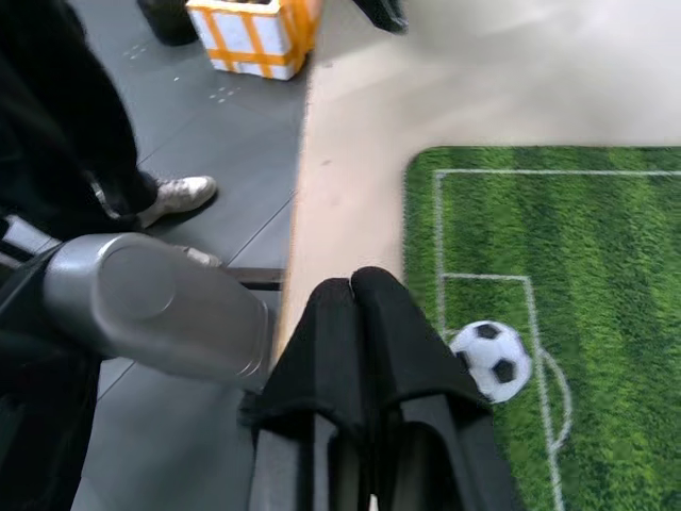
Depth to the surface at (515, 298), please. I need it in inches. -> 5.6 in
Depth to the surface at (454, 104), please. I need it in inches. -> 7.7 in
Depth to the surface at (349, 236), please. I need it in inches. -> 6.3 in
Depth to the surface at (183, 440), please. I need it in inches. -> 31.2 in
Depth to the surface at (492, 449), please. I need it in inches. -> 2.2 in
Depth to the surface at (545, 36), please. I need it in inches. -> 8.4 in
